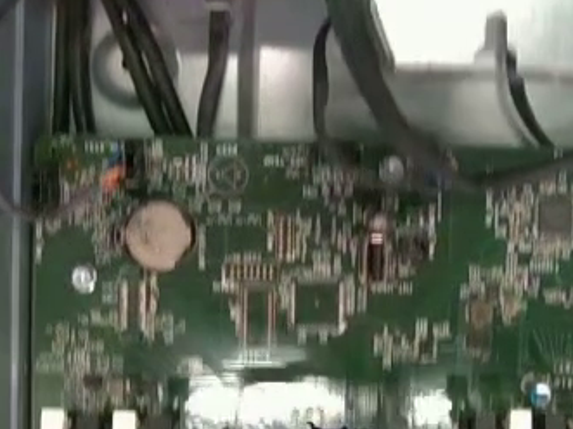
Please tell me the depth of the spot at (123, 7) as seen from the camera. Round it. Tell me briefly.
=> Around 9 inches.
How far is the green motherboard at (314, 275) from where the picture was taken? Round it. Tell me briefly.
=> Roughly 8 inches.
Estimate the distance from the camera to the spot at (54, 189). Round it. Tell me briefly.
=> 8 inches, roughly.
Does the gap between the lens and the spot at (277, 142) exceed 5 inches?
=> Yes
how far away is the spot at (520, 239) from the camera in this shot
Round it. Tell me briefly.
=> 8 inches.
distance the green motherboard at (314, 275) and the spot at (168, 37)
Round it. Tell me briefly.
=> Around 4 inches, point to point.
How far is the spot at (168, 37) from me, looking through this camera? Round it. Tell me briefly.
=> About 9 inches.
